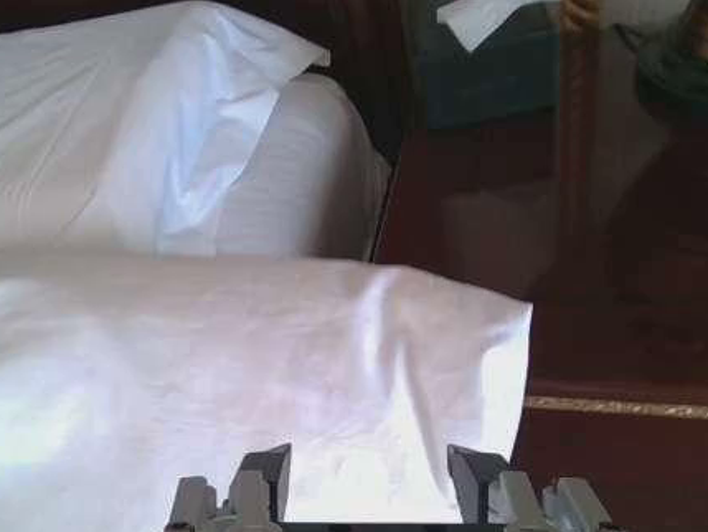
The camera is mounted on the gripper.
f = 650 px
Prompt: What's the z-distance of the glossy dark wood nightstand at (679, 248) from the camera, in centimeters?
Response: 50.9 cm.

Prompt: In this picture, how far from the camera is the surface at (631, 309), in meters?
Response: 0.478 m.

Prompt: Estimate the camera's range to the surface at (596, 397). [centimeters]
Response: 44.5 cm.

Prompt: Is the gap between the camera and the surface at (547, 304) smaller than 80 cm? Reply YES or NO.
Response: YES.

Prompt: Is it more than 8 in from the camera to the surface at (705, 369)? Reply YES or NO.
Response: YES.

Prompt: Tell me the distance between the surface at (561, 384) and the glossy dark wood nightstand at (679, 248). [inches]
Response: 6.2 in.

